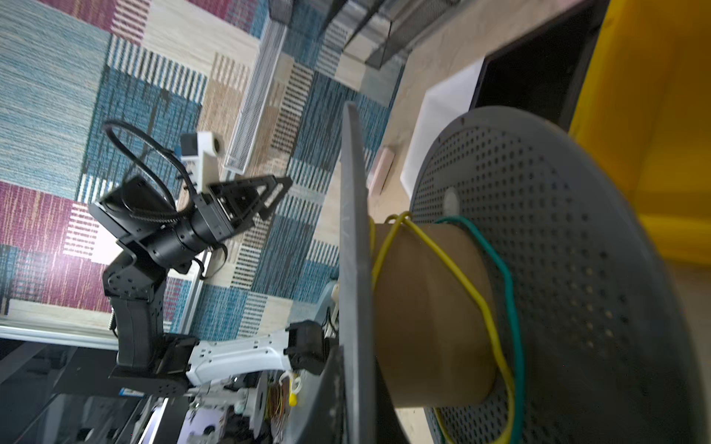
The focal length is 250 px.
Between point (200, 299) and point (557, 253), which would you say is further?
point (200, 299)

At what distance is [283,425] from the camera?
2.857 feet

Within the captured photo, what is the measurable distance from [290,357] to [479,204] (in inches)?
19.55

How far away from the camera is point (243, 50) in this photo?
0.683 metres

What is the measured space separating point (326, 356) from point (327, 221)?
40.6cm

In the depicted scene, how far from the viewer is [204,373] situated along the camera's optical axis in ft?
1.597

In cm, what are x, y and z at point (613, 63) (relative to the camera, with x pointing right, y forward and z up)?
(18.9, 18.0, 10.5)

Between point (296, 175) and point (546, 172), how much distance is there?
74.2 centimetres

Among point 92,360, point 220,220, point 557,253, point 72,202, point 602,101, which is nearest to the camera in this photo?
point 557,253

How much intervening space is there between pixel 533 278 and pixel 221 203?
312mm

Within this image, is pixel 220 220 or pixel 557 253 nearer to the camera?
pixel 557 253

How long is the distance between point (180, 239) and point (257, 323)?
0.584 meters

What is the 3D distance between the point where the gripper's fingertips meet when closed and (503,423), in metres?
0.073

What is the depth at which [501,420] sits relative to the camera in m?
0.107

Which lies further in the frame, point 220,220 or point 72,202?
point 72,202

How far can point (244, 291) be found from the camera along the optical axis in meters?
0.805

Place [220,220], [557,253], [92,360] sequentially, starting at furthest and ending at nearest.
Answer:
[92,360], [220,220], [557,253]

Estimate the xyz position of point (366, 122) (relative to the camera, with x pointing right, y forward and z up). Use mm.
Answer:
(46, 814, 294)

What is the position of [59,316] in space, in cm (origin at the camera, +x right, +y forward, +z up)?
(-78.6, 67.1, -24.7)

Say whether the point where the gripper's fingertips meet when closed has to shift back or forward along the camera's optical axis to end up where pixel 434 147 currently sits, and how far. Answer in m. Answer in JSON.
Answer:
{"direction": "forward", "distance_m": 0.076}

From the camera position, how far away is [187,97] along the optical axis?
66.5 cm

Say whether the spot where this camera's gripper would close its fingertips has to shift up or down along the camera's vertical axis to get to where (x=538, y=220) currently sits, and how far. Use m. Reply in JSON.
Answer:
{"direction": "up", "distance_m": 0.050}

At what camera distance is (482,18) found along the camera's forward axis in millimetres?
452

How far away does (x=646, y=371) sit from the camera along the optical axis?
65 mm

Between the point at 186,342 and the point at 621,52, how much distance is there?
722 mm

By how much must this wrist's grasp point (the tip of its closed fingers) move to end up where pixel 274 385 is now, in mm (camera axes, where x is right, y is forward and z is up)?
(-276, 799, -507)

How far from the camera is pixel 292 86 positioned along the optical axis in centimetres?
73.3
